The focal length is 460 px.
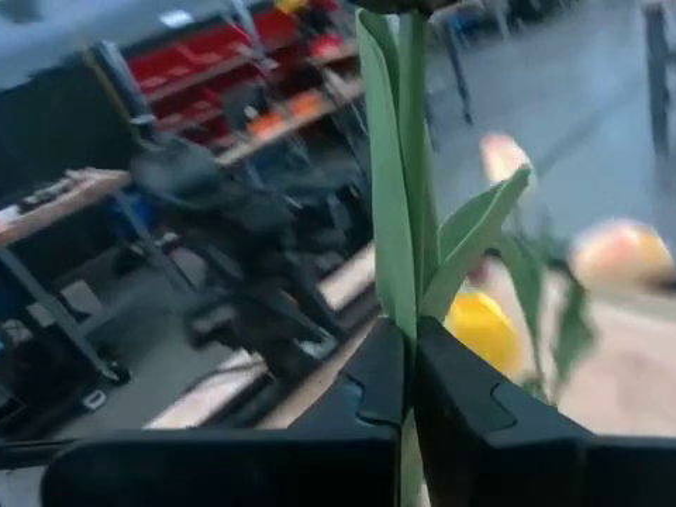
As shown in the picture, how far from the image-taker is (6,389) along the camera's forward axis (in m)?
2.326

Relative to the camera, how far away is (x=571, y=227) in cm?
220.0

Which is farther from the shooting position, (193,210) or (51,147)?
(51,147)

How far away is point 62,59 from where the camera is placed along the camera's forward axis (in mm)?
3724

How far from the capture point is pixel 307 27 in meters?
4.390

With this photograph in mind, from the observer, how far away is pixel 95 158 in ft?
12.608

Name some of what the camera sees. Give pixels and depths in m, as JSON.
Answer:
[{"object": "leaves", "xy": [387, 211], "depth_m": 0.104}]

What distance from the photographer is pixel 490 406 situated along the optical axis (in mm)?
63

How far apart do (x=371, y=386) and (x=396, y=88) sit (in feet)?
0.214

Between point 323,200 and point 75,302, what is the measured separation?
5.326 feet

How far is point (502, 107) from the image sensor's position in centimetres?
403.9

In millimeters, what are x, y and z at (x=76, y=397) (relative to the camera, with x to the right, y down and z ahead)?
(-1368, 760, 2456)

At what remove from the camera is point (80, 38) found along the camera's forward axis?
3.784 meters

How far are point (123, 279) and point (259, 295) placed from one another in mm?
2760

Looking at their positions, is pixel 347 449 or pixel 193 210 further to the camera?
pixel 193 210

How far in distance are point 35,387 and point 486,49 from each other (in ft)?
19.252

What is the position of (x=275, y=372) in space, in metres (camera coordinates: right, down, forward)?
(-0.095, 0.182, 0.702)
